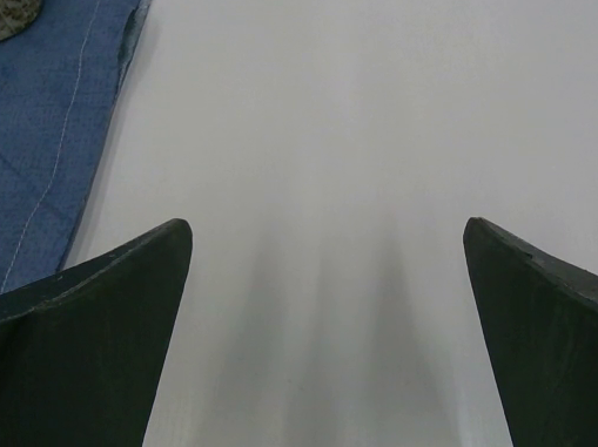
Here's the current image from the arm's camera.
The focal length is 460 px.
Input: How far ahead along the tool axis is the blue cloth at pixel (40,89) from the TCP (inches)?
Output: Around 4.6 inches.
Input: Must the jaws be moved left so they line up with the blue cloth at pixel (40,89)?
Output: Yes.
